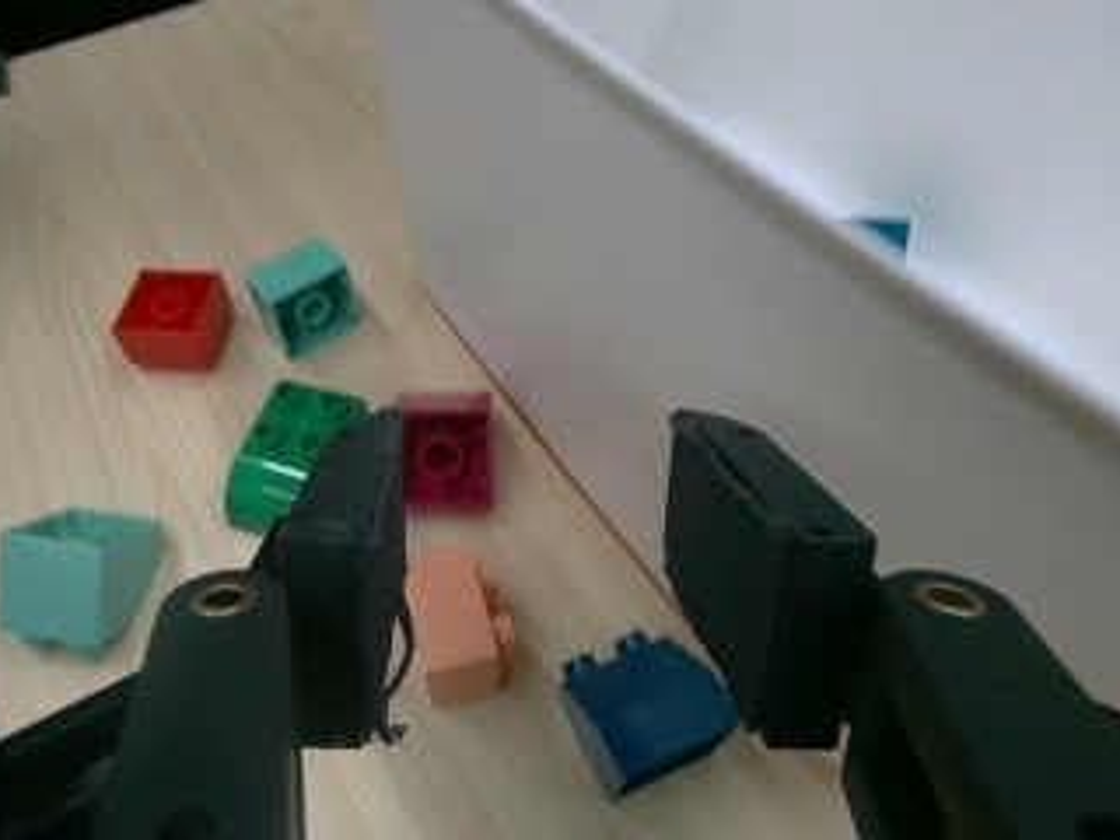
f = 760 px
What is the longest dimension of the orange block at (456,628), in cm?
Approximately 3.9cm

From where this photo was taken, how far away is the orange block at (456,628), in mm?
Approximately 188mm

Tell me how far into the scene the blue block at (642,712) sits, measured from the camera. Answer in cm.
Approximately 17.5cm

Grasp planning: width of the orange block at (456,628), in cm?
Approximately 2.3cm

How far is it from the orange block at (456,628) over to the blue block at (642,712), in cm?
Approximately 4.8cm

